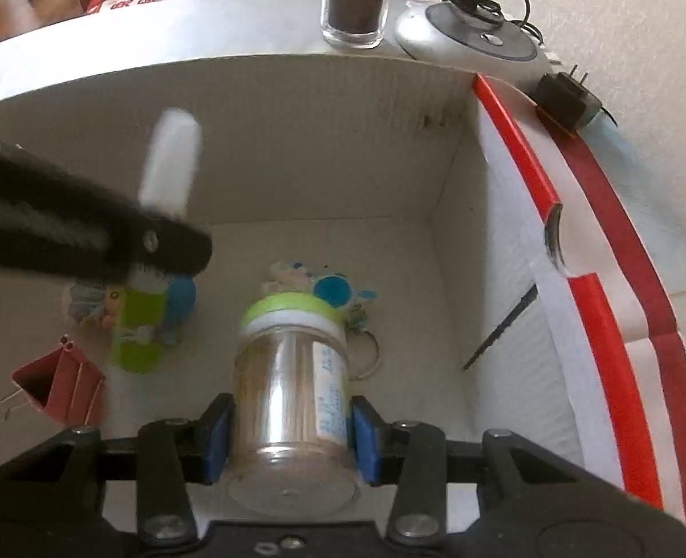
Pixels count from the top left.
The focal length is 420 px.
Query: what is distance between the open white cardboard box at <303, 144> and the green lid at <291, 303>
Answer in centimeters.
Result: 10.6 cm
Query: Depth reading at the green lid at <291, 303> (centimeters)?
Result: 13.3 cm
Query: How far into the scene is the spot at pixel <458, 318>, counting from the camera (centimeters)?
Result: 21.5 cm
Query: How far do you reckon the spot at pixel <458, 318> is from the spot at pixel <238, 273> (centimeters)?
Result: 11.9 cm
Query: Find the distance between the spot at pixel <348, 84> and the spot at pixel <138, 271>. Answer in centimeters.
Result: 13.5 cm
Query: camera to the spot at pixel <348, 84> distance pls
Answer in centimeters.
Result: 18.2 cm
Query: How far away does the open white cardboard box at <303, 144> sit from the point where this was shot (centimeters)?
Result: 20.7 cm
